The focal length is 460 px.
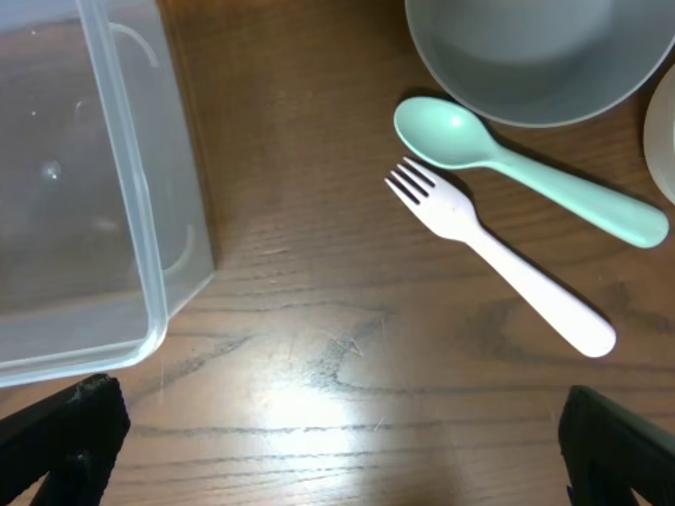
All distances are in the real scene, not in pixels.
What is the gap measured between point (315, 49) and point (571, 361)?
0.750 ft

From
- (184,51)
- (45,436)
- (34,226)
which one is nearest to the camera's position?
(45,436)

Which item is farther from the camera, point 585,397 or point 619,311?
point 619,311

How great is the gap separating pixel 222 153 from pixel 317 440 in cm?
18.2

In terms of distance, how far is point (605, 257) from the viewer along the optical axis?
0.253 m

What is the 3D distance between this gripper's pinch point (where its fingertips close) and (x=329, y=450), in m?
0.209

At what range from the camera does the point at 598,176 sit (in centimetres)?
24.7

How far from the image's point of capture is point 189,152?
260 millimetres

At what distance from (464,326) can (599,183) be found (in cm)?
10.8

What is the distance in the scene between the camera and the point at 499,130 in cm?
24.6

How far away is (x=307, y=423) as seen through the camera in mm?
282

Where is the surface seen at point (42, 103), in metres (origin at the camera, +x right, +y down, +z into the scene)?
(-0.170, -0.086, 0.259)

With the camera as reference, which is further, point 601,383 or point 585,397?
point 601,383

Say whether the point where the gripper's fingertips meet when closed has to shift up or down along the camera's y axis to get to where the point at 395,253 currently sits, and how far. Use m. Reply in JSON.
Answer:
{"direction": "up", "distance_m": 0.034}

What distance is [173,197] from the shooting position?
26.4cm

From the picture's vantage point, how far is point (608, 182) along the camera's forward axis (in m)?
0.247

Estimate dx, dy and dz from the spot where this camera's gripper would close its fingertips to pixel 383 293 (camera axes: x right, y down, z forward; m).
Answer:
(0.027, -0.011, 0.170)

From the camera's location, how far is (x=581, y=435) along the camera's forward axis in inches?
3.44

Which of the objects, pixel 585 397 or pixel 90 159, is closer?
pixel 585 397

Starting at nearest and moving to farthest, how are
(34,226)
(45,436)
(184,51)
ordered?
1. (45,436)
2. (184,51)
3. (34,226)

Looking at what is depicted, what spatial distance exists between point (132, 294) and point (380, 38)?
20.5 cm

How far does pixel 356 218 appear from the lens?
260 millimetres

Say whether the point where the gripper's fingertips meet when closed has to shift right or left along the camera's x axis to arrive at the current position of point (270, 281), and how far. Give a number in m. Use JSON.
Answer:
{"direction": "left", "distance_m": 0.039}

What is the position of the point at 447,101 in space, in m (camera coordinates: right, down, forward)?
(0.057, -0.079, 0.237)

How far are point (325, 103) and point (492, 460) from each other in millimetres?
234

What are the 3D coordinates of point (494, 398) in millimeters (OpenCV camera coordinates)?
(93, 87, 271)

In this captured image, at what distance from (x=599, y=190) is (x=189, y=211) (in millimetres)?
228
